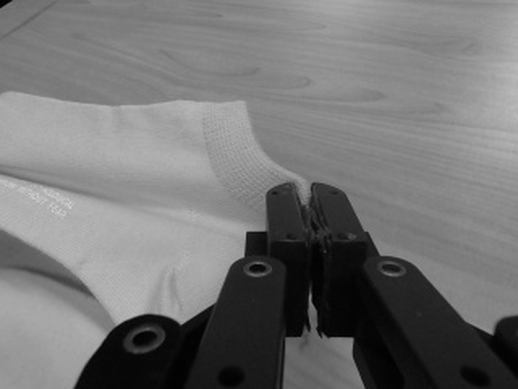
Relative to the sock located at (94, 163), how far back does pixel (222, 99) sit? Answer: About 11.6 cm.
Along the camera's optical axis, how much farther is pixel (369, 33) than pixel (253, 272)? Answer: by 18.2 cm
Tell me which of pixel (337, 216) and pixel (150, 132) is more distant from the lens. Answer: Pixel (150, 132), by depth.
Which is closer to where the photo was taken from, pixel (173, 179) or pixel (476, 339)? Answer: Pixel (476, 339) is closer to the camera.
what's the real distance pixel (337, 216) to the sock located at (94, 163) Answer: Looks like 8.8 cm.
